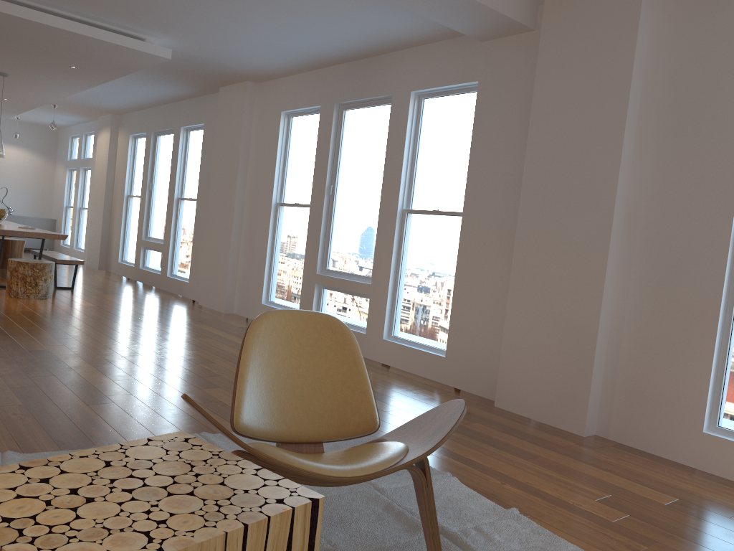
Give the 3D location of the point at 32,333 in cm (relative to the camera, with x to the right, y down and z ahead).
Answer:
(-268, 47, 509)

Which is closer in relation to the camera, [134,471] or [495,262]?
[134,471]

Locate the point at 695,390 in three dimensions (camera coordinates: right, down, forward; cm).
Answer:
(182, 64, 351)

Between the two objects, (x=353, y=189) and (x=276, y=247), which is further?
(x=276, y=247)

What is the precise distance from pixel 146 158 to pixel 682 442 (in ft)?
28.5

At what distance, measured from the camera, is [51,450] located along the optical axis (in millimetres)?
2726

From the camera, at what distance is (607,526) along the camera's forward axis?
8.47 ft

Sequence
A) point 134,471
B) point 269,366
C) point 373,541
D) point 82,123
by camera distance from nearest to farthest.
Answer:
1. point 134,471
2. point 373,541
3. point 269,366
4. point 82,123

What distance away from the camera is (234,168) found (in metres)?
7.46

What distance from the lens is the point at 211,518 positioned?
114cm

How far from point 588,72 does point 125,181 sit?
8.59 m

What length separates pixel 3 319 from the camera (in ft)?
18.2

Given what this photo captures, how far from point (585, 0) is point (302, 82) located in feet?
11.1

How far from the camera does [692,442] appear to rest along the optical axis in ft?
11.5

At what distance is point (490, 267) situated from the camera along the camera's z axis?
4.64 meters

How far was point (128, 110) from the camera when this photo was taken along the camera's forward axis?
34.2ft

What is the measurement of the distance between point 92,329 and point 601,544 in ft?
15.0

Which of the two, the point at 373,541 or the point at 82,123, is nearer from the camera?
the point at 373,541

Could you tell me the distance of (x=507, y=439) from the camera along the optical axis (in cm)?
364

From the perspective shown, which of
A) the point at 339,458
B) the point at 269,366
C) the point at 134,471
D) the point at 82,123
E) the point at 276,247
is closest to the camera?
the point at 134,471

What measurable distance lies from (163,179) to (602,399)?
7.59 m

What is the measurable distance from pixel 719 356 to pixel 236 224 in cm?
537

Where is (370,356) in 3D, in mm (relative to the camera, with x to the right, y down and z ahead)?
(35, 712, 5615)
